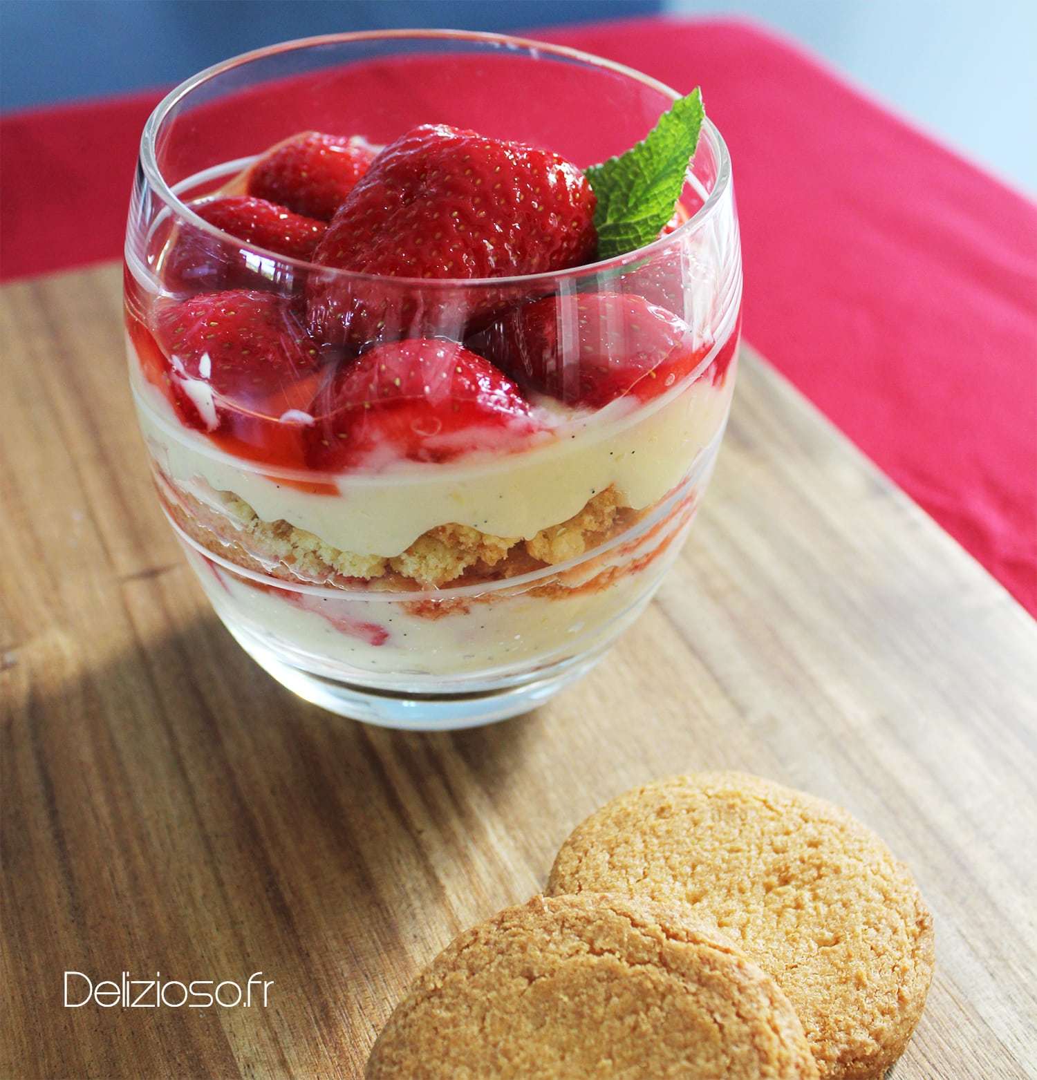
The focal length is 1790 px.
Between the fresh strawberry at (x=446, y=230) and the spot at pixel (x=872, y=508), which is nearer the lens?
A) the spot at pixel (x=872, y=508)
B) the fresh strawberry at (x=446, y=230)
B)
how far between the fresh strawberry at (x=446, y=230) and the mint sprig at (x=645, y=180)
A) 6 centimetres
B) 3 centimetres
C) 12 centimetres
B)
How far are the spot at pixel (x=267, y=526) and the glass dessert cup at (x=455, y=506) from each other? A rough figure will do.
3 centimetres
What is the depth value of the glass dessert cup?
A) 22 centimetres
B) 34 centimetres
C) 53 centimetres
A)
